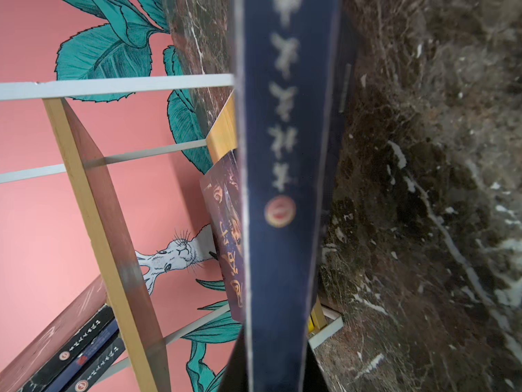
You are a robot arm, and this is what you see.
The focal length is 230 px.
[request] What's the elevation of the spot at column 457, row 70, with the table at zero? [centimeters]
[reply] 0.0 cm
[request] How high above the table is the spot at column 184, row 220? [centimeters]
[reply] 9.9 cm
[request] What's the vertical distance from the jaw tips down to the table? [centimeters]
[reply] 13.4 cm
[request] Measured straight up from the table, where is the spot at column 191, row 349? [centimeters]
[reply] 16.8 cm
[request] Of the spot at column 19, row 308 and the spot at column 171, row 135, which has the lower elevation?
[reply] The spot at column 171, row 135
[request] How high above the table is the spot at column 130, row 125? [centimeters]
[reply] 14.5 cm
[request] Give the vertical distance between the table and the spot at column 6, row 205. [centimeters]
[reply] 38.1 cm
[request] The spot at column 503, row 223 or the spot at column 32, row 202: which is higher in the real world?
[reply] The spot at column 32, row 202
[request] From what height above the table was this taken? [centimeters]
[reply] 16.3 cm
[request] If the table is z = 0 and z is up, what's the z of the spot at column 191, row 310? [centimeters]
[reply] 14.4 cm
